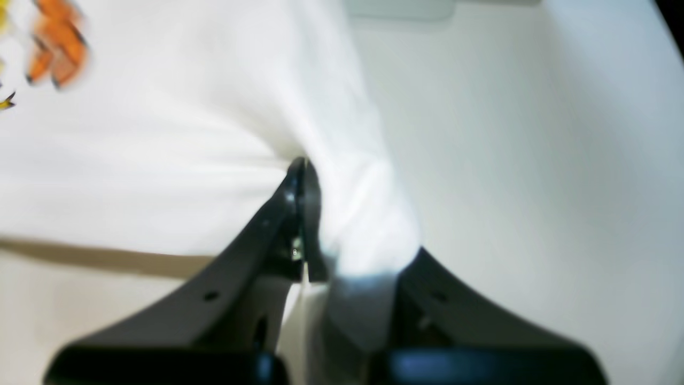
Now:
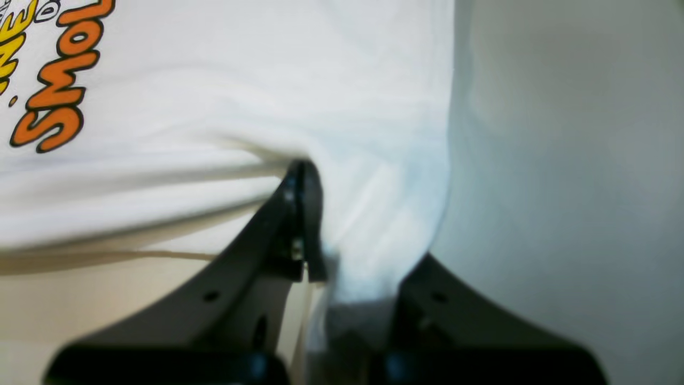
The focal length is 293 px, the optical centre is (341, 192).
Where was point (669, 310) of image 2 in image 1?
out of view
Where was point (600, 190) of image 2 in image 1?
out of view
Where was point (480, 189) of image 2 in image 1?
out of view
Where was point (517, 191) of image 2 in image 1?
out of view
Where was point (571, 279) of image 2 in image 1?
out of view
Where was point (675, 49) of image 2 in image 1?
out of view
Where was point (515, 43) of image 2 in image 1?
out of view
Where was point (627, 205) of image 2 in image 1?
out of view
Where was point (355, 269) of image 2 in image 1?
moved
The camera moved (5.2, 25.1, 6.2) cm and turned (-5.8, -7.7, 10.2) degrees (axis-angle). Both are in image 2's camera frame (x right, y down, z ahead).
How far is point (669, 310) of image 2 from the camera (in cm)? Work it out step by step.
Same point in image 1: out of view, so can't triangulate
Estimated depth ≈ 13.1 cm
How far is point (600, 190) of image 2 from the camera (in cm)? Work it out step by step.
Same point in image 1: out of view, so can't triangulate
Estimated depth ≈ 14.9 cm
